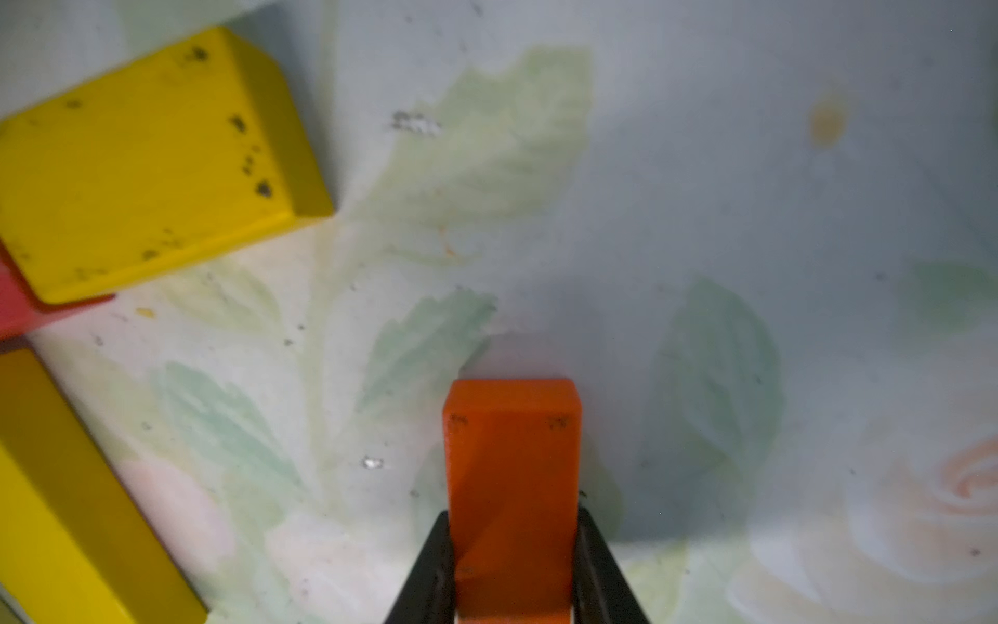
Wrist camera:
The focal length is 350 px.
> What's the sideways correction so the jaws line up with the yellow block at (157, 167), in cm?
left: 6.5 cm
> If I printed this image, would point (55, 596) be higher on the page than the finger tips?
no
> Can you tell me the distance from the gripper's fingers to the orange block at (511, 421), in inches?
1.5 in
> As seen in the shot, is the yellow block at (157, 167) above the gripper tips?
yes
